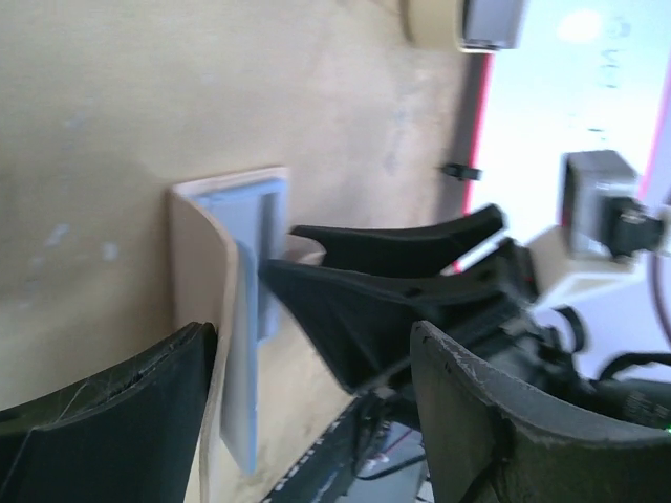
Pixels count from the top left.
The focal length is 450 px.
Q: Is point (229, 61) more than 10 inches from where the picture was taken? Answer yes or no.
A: No.
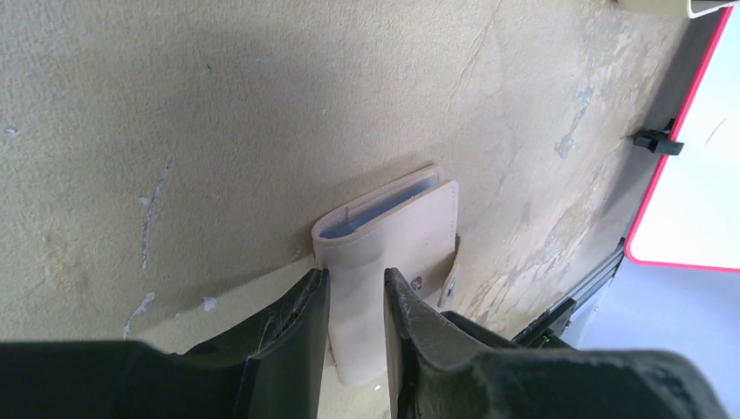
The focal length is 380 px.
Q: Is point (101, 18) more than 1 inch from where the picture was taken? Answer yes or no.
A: Yes.
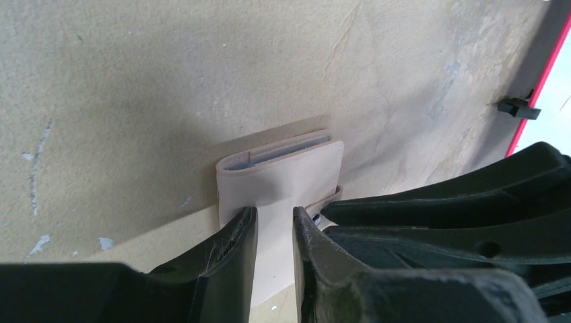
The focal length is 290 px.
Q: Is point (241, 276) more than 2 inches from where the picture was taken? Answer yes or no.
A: Yes.
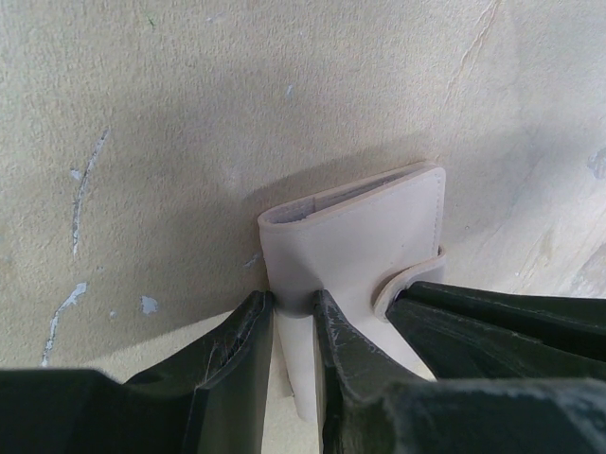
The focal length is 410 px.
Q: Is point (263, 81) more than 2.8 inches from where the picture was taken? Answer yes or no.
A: Yes.
